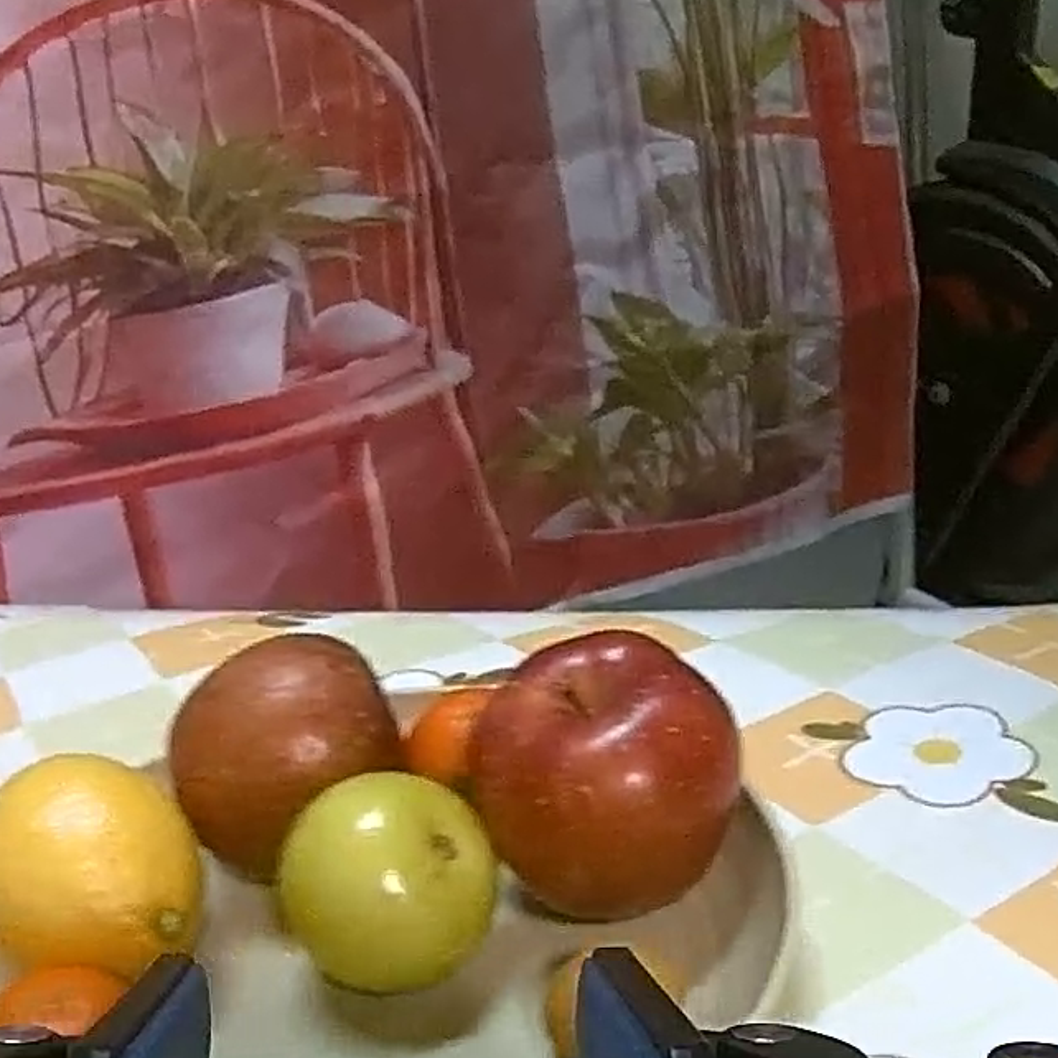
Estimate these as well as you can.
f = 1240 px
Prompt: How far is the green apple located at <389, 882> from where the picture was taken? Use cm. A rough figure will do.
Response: About 25 cm.

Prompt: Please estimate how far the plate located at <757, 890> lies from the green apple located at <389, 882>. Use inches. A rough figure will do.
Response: About 3 in.

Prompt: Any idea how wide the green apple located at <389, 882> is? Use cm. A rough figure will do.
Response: About 5 cm.

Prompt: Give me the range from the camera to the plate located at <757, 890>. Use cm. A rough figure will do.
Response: About 26 cm.

